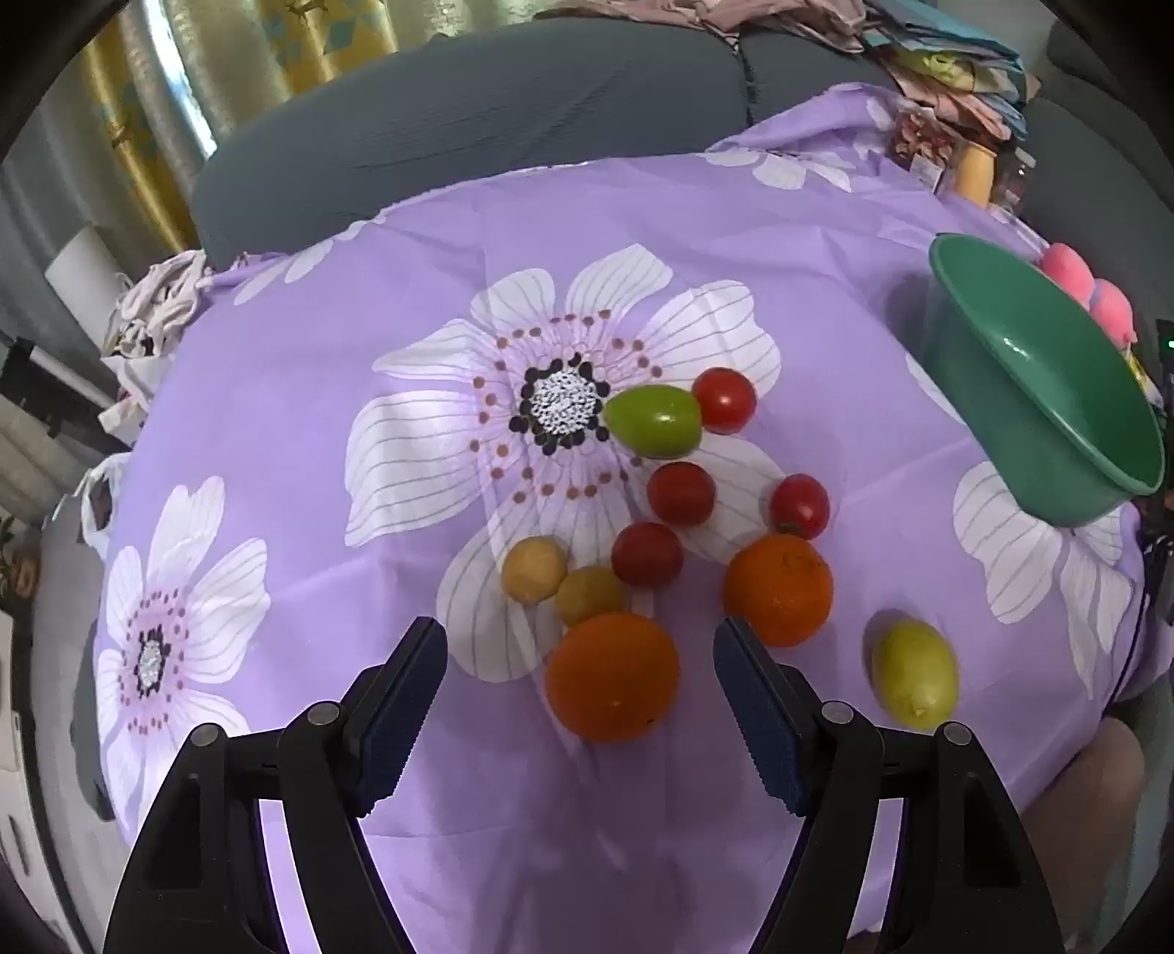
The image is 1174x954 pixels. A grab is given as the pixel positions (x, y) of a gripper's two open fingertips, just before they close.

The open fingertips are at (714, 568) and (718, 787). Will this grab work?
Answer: No

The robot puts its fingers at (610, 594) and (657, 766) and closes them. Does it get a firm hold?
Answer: Yes

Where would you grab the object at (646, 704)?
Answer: [[529, 713], [701, 649]]

